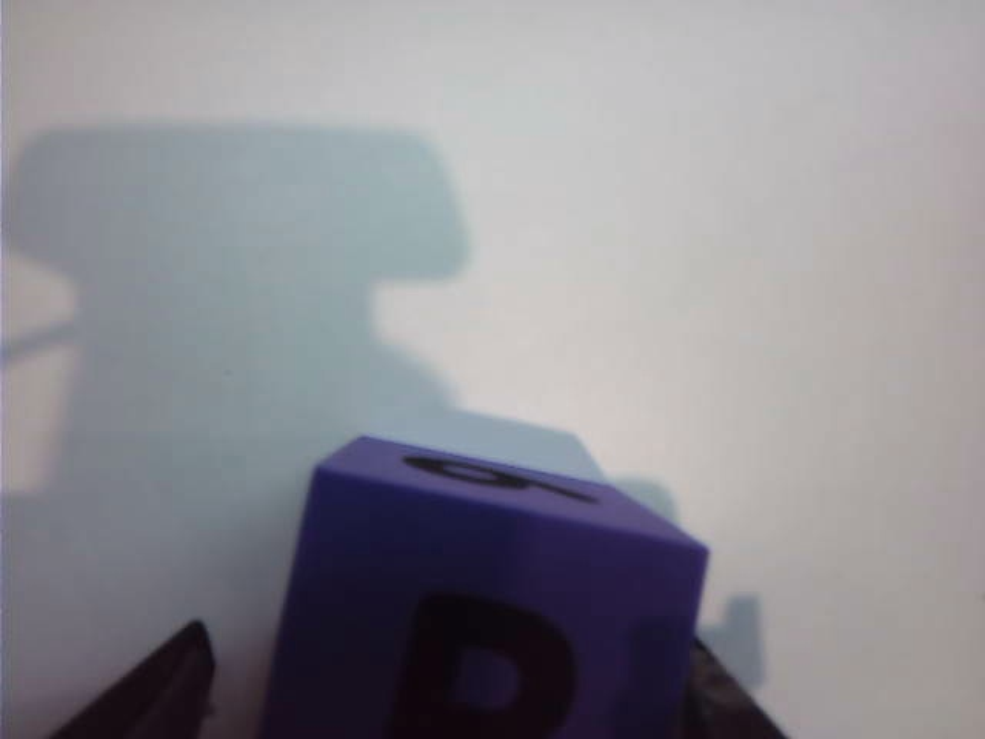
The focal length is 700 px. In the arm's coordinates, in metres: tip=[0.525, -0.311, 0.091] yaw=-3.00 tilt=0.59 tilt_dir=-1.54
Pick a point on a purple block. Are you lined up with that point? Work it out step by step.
Purple block: pixel (480, 599)
Spot straight below the gripper: (437, 651)
Error right in the image: about 0.005 m
Error up in the image: about 0.010 m
Image right, in the arm's axes = (cos(yaw), sin(yaw)) = (cos(-3.00), sin(-3.00)) = (-0.990, -0.141)
Image up, in the arm's axes = (-sin(yaw), cos(yaw)) = (0.141, -0.990)
Move = error right * image right + error up * image up = 0.005 * (-0.990, -0.141) + 0.010 * (0.141, -0.990) = (-0.004, -0.011) m
New position = tip + move = (0.525, -0.311) + (-0.004, -0.011) = (0.521, -0.322) m
Distance to move = sqrt((-0.004)^2 + (-0.011)^2) = 0.012 m
Lined up (within 0.02 m)? 0.012 < 0.02, so yes
